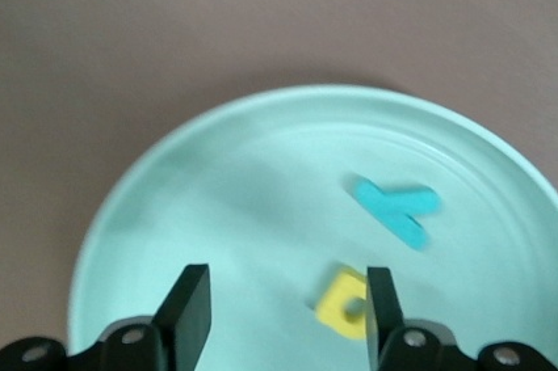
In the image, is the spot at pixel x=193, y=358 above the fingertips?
No.
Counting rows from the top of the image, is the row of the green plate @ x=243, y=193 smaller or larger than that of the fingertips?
Smaller.
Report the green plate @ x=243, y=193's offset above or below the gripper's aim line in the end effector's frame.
0.9 in up.
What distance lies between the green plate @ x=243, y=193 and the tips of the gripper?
2.0 in.
